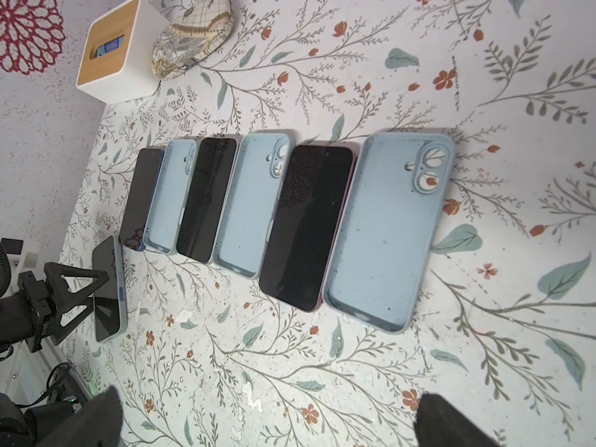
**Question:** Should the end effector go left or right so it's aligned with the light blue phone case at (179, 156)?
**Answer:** Left.

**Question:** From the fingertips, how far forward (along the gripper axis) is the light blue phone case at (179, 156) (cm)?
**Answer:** 37.8cm.

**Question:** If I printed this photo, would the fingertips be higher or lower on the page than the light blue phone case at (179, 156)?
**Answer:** Lower.

